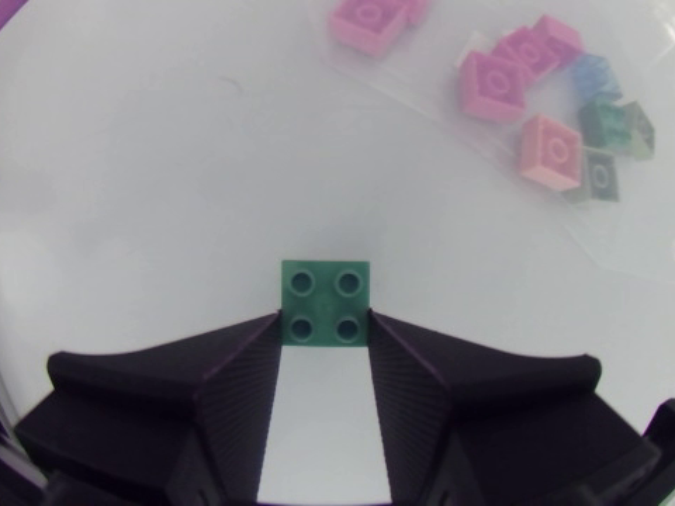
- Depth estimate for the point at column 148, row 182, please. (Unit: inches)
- Around 6.0 in.
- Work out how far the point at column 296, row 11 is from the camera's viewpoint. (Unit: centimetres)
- Estimated at 15.5 cm.
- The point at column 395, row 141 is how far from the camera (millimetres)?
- 155 mm, roughly.
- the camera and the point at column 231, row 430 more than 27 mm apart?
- Yep.
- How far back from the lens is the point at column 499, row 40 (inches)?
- Close to 6.1 in.
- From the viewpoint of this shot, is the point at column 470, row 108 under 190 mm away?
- Yep.
